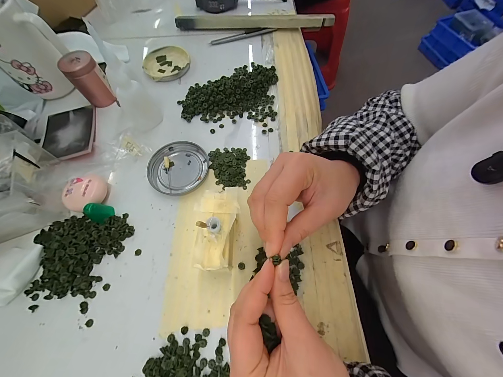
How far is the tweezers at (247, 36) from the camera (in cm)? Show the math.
Opposite edges: (209, 44), (274, 28)
Physical size parallel to the image plane ~ 12.8 cm
Size in the image = sqrt((274 - 209)**2 + (44 - 28)**2) = 67 px
Focal length ~ 210 px
Depth = focal length * physical size / size in the image = 210 * 12.8 / 67 = 40.1 cm
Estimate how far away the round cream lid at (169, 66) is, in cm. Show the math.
Opposite edges: (142, 63), (190, 63)
Physical size parallel to the image plane ~ 8.4 cm
Size in the image = 190 - 142 = 48 px
Depth = focal length * physical size / size in the image = 210 * 8.4 / 48 = 36.8 cm
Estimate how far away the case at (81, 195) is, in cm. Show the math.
Opposite edges: (62, 193), (107, 193)
Physical size parallel to the image plane ~ 5.6 cm
Size in the image = 107 - 62 = 45 px
Depth = focal length * physical size / size in the image = 210 * 5.6 / 45 = 26.1 cm
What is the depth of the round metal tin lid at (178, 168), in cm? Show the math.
Opposite edges: (146, 168), (209, 168)
Physical size parallel to the image plane ~ 8.3 cm
Size in the image = 209 - 146 = 63 px
Depth = focal length * physical size / size in the image = 210 * 8.3 / 63 = 27.7 cm
